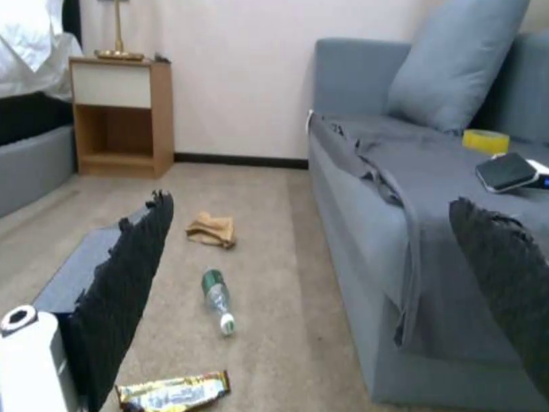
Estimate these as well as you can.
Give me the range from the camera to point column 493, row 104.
Looks like 121.7cm.
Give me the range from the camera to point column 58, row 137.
Looks like 154.3cm.
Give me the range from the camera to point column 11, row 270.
Looks like 94.4cm.
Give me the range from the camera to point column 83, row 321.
Looks like 6.6cm.
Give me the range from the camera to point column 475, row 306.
Looks like 48.7cm.
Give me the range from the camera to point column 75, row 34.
Looks like 182.9cm.
